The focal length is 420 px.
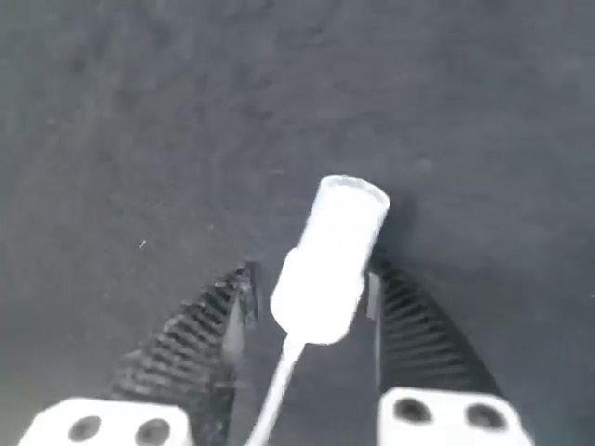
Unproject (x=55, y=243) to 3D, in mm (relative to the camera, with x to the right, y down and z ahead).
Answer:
(-78, 9, 140)

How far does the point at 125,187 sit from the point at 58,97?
0.098 feet

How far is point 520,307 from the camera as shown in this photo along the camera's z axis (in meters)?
0.126

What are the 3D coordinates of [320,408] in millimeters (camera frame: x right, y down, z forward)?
(10, 71, 158)

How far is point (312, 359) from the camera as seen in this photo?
14.7 cm

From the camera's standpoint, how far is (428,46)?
9.8 cm

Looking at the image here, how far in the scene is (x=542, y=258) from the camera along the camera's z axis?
118 mm

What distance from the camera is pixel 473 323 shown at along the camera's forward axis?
5.14 inches

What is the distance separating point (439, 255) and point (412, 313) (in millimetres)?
27

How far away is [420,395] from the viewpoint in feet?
0.257

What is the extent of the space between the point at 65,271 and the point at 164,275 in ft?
0.117

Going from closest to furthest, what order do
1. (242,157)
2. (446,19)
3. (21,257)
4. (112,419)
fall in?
(112,419)
(446,19)
(242,157)
(21,257)

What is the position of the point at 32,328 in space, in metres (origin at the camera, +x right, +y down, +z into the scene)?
(-0.099, 0.042, 0.161)

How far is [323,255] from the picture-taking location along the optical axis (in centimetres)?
10.4

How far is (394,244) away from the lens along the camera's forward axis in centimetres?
12.3

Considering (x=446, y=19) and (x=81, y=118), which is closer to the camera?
(x=446, y=19)

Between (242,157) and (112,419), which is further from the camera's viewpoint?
(242,157)

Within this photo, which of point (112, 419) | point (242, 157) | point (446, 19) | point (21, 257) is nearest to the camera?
point (112, 419)

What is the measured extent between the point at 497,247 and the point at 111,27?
0.118 metres

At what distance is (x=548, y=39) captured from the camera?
3.70 inches

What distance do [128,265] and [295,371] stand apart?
6.9 cm

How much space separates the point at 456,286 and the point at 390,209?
32 millimetres

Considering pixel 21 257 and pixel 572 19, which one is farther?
pixel 21 257
